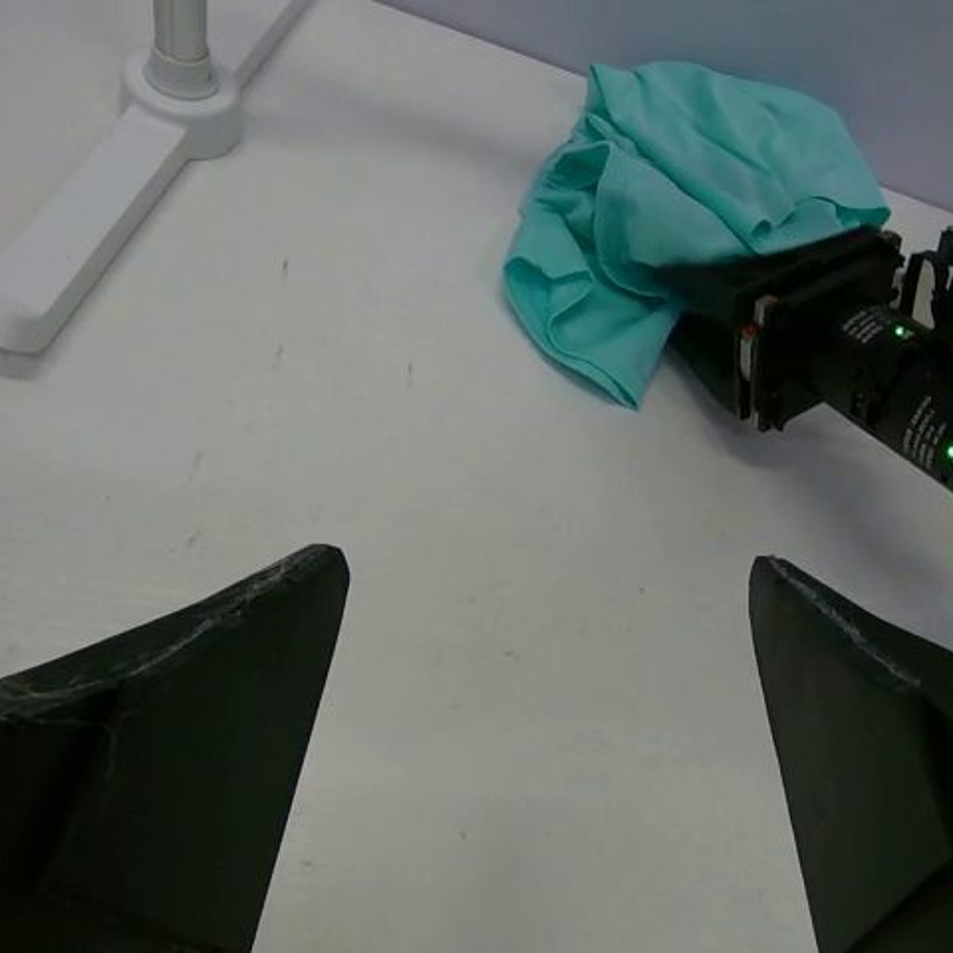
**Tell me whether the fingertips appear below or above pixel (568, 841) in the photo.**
above

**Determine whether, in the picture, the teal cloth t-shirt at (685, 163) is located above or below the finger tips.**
above

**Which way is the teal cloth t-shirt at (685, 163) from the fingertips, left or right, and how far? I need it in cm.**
right by 7.3

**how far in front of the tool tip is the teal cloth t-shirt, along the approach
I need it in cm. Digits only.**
38.6

